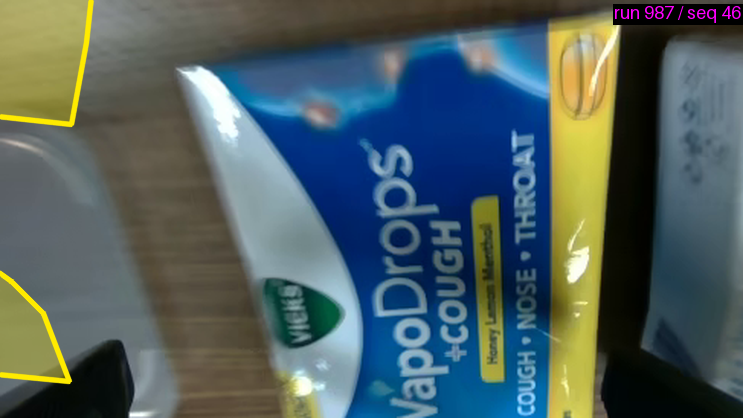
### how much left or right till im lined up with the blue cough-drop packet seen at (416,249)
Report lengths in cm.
right: 0.8 cm

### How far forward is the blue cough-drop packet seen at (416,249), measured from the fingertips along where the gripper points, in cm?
1.9 cm

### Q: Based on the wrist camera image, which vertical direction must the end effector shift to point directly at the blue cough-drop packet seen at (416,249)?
up

